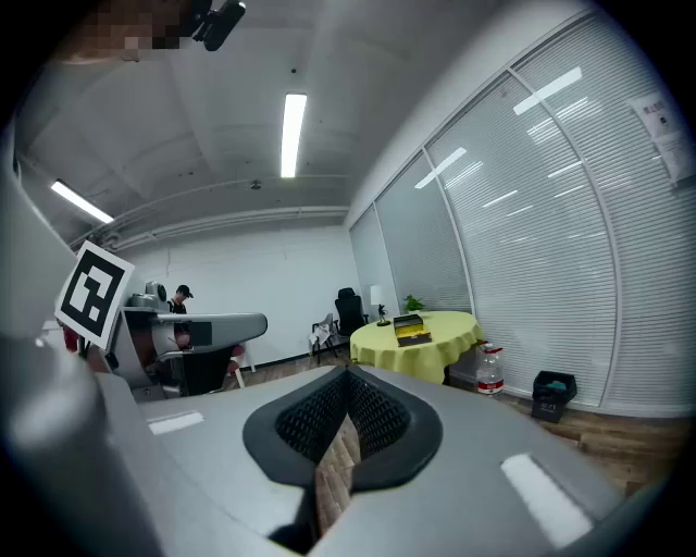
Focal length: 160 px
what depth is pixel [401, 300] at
Roughly 7.0 feet.

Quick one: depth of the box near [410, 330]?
It's 3.5 feet away.

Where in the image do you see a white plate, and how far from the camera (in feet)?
I can't find the white plate in this picture.

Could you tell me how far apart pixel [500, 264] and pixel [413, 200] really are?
roughly 3.6 feet

